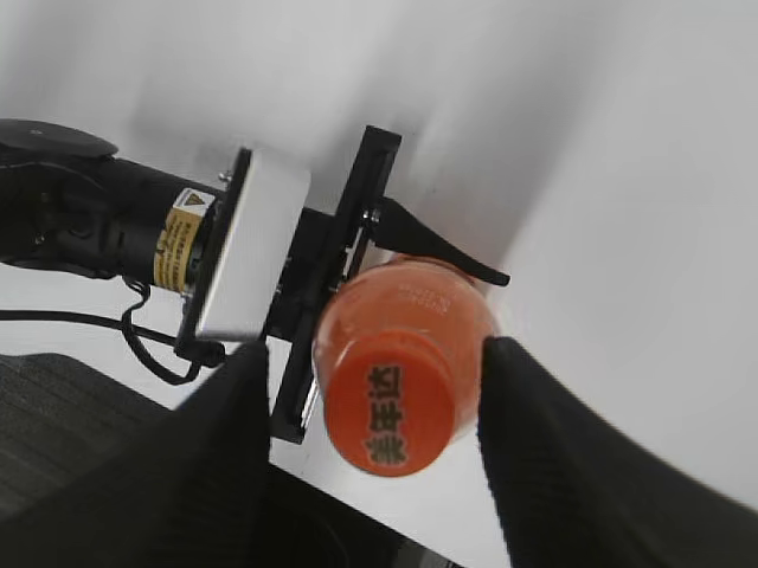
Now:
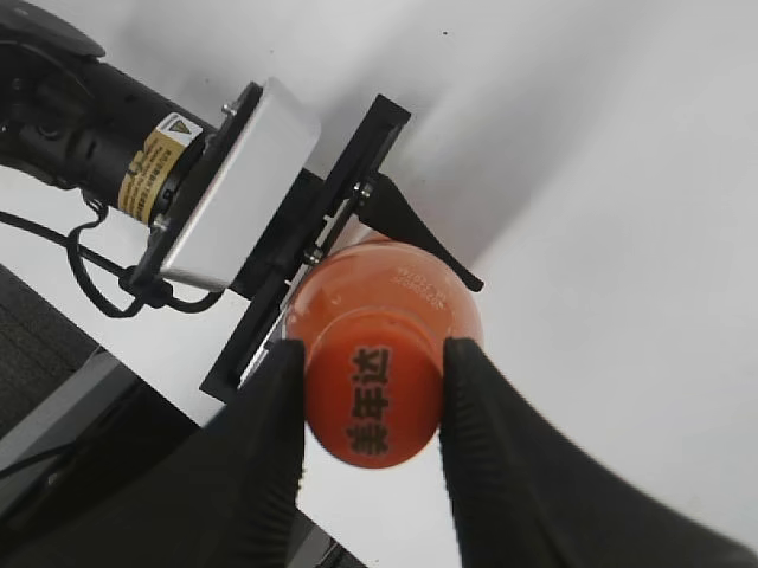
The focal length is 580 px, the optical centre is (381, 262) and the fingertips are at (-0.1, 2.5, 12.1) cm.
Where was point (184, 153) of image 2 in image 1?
[202, 222]
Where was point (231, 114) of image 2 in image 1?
[228, 180]
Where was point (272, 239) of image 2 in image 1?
[295, 281]
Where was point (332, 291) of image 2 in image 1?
[346, 319]
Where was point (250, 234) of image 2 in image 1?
[267, 284]
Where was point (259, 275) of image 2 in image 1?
[292, 317]
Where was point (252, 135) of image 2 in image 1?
[249, 196]
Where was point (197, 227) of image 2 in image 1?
[218, 289]
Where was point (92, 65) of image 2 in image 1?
[107, 163]
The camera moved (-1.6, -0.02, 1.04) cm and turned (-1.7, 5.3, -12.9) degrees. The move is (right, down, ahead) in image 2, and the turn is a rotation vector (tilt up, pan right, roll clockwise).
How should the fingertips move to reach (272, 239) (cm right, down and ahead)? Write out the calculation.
Same point in image 1: (295, 281)
Lens distortion: small
Without the rotation = (295, 281) rotated by (1.7, -5.3, 12.9) degrees = (240, 238)
Disparity in x = 240 − 272 = -32 px
Pixels from centre = 240 − 381 = -141 px
Depth = (focal length × move right − pixels from centre × move ahead) / disparity = (580 × (-1.6) − (-141) × 1.04) / (-32) = (-928 − (-146.64)) / (-32) = -781.36 / (-32) = 24.4 cm
Right of the camera = (x − centre x) × depth / focal length = (272 − 381) × 24.4 / 580 = -4.6 cm
Down from the camera = (y − centre y) × depth / focal length = (239 − 262) × 24.4 / 580 = -1.0 cm
Offset = (right, down, depth) − fingertips = (-4.6, -1.0, 24.4) − (-0.1, 2.5, 12.1) = (-4.5, -3.5, 12.3) cm
If I closed now, would that point be between the fingertips? no
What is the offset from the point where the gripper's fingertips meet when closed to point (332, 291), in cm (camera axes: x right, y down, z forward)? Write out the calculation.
Same point in image 1: (346, 319)
Lens distortion: small
Without the rotation = (346, 319) rotated by (1.7, -5.3, 12.9) degrees = (282, 287)
Disparity in x = 282 − 332 = -50 px
Pixels from centre = 282 − 381 = -99 px
Depth = (focal length × move right − pixels from centre × move ahead) / disparity = (580 × (-1.6) − (-99) × 1.04) / (-50) = (-928 − (-102.96)) / (-50) = -825.04 / (-50) = 16.5 cm
Right of the camera = (x − centre x) × depth / focal length = (332 − 381) × 16.5 / 580 = -1.4 cm
Down from the camera = (y − centre y) × depth / focal length = (291 − 262) × 16.5 / 580 = 0.8 cm
Offset = (right, down, depth) − fingertips = (-1.4, 0.8, 16.5) − (-0.1, 2.5, 12.1) = (-1.3, -1.7, 4.4) cm
If I closed now, would that point be between the fingertips? no
